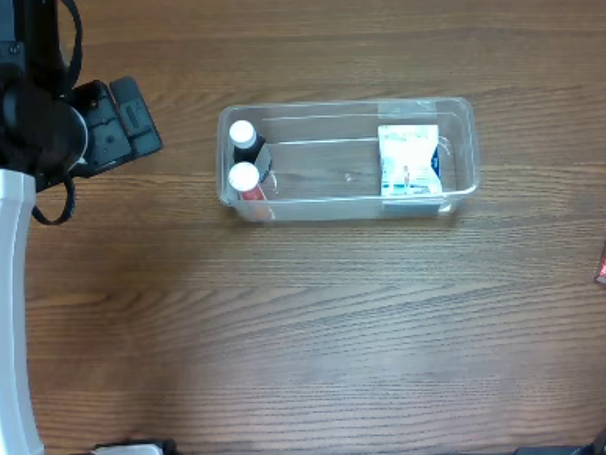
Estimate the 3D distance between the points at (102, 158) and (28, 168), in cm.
14.9
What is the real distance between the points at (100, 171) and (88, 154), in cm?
2.3
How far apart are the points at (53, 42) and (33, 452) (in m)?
0.263
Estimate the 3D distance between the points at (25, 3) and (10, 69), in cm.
8.5
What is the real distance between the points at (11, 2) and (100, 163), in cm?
15.6
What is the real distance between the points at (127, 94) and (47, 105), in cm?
16.2
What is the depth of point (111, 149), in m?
0.571
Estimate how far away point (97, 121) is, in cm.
57.1
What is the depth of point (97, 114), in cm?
57.2
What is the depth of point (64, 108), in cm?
51.6
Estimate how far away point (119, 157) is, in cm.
57.2
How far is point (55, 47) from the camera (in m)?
0.488
